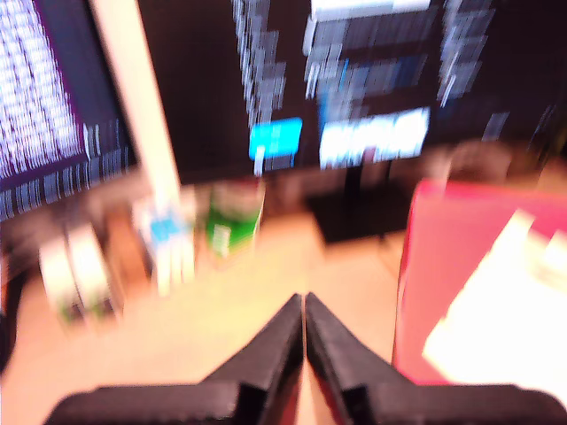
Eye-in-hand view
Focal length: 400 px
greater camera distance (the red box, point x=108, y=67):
point x=108, y=67
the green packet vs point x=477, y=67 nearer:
point x=477, y=67
